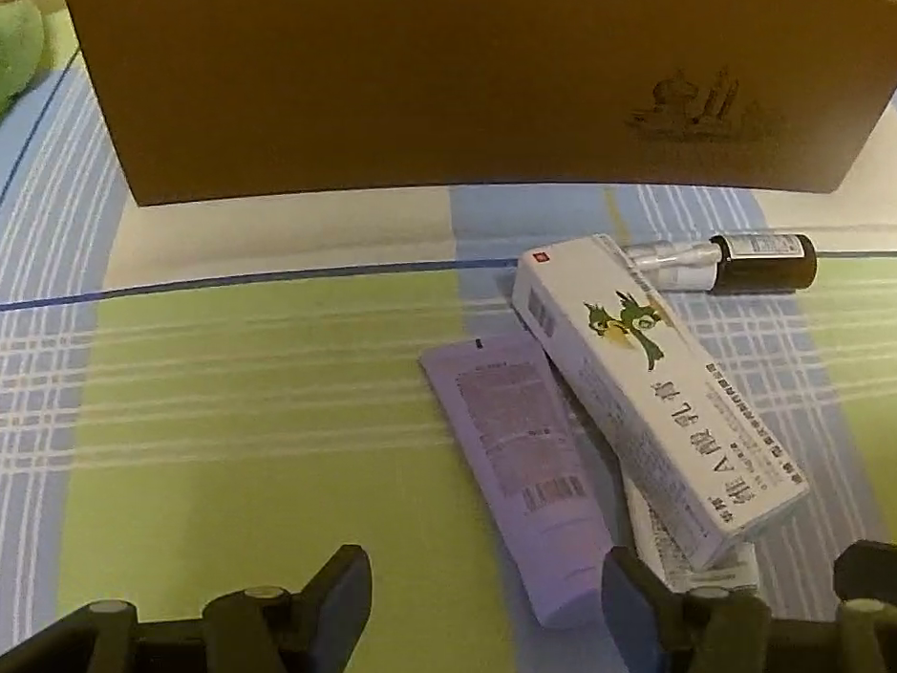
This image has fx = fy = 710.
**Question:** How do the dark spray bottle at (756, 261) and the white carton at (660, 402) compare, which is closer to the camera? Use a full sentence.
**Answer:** For the dark spray bottle at (756, 261) versus the white carton at (660, 402), closer to the camera is the white carton.

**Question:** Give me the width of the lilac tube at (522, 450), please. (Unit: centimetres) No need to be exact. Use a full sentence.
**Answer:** To fit around the lilac tube at (522, 450), the fingers should spread 3 cm.

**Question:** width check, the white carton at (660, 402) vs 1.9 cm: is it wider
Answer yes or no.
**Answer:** yes

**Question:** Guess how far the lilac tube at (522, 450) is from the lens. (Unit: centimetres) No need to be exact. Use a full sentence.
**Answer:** The lilac tube at (522, 450) appears at a camera distance of 22 cm.

